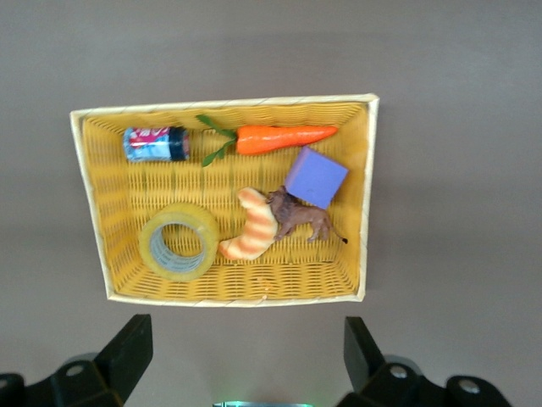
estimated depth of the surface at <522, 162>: 48.8cm.
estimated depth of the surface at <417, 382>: 10.1cm.
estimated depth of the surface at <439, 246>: 52.6cm.
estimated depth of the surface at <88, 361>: 11.2cm.
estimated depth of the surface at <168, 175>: 49.6cm.
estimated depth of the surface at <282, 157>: 48.7cm.
